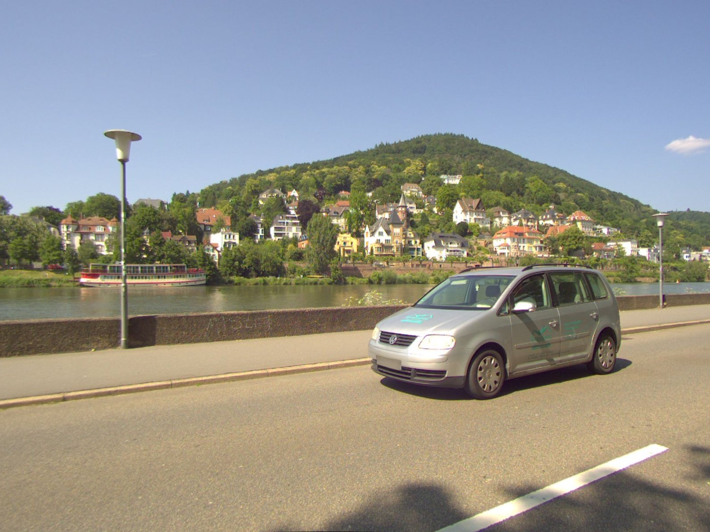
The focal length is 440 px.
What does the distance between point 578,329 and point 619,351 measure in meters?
1.24

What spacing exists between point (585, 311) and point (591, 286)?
103 cm

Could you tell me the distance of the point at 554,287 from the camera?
713 cm

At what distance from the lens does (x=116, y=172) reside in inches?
316

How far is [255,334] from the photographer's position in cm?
966

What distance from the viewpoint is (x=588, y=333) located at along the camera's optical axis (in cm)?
666

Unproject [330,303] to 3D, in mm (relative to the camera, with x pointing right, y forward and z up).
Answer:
(-649, 11126, -939)

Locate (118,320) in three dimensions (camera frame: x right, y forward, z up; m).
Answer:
(-4.48, 8.02, -0.99)

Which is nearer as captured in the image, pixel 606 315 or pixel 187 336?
pixel 606 315

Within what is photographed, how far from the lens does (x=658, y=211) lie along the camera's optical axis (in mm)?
19789

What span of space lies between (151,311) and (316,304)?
12.6 feet

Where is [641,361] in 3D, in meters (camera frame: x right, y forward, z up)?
(4.82, 7.64, -1.56)

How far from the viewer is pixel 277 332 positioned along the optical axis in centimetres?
996

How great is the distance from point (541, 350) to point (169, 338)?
6.79 meters

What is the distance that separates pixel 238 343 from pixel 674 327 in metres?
12.5

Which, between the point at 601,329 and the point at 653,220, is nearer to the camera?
the point at 601,329

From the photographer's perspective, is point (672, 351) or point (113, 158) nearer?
point (113, 158)

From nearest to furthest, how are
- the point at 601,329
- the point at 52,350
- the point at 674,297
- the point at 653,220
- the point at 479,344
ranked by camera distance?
the point at 479,344 < the point at 601,329 < the point at 52,350 < the point at 653,220 < the point at 674,297

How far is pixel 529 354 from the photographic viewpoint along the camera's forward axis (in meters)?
5.85

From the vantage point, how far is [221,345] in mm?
8507

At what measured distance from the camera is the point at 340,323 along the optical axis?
1088cm

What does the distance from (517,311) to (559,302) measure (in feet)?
2.19

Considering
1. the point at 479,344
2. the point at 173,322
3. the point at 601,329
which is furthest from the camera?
the point at 173,322
